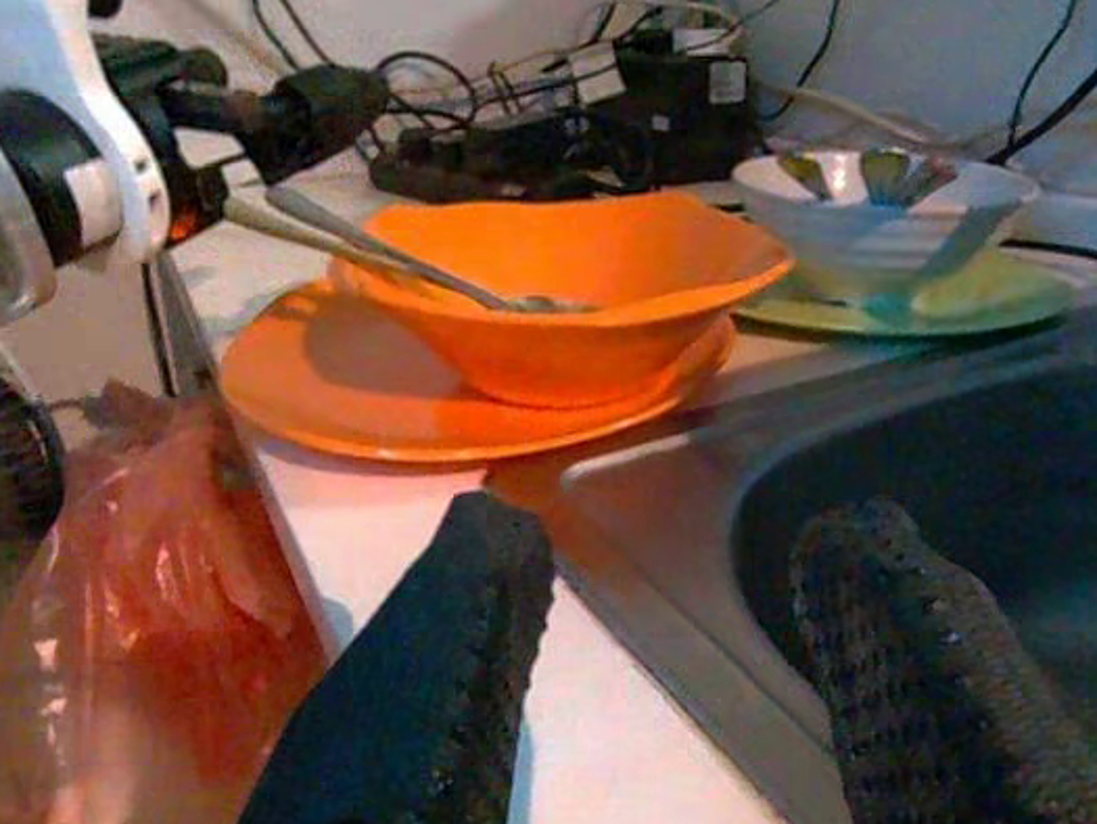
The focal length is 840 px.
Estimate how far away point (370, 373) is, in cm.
38.0
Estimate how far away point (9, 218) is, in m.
0.21
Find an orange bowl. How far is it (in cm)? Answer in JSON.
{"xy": [665, 264], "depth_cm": 40.7}
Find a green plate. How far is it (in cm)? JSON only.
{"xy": [999, 291], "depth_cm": 46.0}
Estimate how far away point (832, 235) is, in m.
0.42
